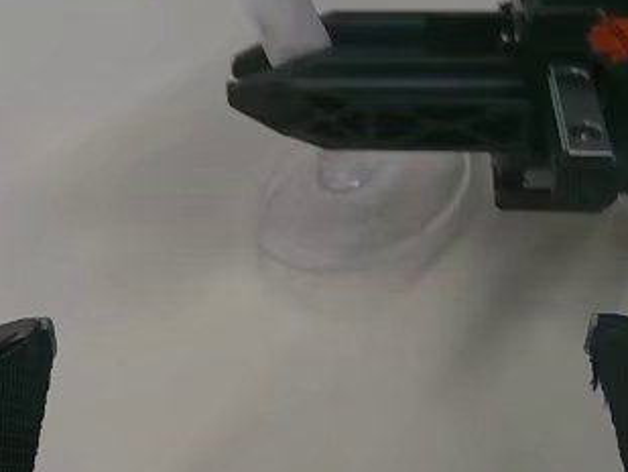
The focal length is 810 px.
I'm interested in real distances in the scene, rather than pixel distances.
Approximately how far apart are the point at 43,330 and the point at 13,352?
12mm

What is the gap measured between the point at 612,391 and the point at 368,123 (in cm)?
11.7

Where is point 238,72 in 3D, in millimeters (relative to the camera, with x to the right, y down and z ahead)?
(-20, -43, 216)

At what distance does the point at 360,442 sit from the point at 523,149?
8.2 centimetres

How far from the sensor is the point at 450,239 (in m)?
0.262

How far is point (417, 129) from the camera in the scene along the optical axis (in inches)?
8.02

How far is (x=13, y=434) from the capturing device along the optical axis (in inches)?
3.30

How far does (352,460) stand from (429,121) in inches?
3.35

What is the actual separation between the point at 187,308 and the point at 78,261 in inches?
1.75

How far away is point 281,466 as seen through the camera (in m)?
0.198

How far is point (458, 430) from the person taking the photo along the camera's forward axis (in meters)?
0.204

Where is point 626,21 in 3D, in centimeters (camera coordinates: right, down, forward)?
(6.8, -4.7, 18.3)

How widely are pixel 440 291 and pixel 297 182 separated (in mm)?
71

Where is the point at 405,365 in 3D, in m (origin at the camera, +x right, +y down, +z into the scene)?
(0.025, 0.035, 0.221)

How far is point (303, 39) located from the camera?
0.201 meters

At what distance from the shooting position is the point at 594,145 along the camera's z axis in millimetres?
174

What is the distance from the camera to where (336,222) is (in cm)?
27.0

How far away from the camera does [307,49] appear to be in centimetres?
20.3
